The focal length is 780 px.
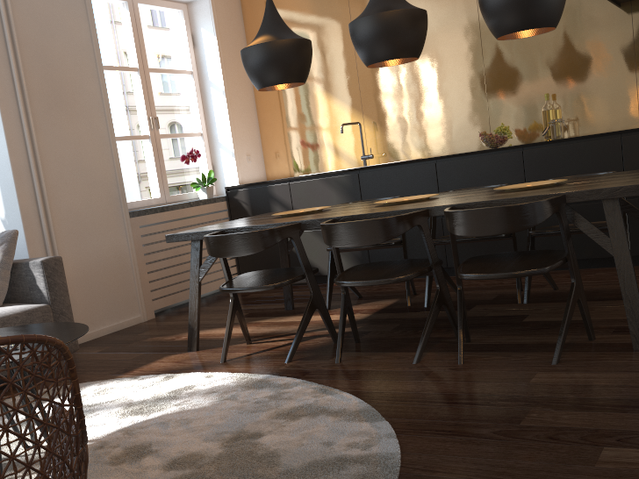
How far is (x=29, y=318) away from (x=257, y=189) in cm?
275

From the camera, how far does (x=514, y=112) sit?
6097 mm

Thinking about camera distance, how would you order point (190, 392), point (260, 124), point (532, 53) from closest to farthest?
point (190, 392)
point (532, 53)
point (260, 124)

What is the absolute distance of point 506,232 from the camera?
3160mm

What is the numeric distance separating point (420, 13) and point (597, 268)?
2.27m

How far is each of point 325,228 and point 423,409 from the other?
107 centimetres

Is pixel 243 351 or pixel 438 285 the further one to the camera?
pixel 243 351

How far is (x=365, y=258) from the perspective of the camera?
6.10 metres

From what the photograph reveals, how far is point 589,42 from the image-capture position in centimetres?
578

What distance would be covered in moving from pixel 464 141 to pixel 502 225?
3270 mm

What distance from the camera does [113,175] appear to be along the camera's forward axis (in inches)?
219

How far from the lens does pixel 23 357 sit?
2.37 meters

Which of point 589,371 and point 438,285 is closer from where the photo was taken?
point 589,371

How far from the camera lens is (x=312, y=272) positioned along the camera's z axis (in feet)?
13.1

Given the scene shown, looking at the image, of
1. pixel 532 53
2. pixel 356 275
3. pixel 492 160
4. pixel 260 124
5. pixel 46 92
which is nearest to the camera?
pixel 356 275

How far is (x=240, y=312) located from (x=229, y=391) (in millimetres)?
949

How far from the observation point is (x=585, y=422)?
97.7 inches

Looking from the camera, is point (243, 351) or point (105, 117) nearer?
point (243, 351)

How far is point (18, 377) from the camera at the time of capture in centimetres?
281

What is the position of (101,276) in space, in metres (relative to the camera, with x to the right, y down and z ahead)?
(-1.52, 0.26, 5.36)

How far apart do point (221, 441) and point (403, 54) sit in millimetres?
2256

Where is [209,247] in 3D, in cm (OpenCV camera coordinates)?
(-56, 4, 390)

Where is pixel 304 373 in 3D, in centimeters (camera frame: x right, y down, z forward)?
(-7, 62, 357)
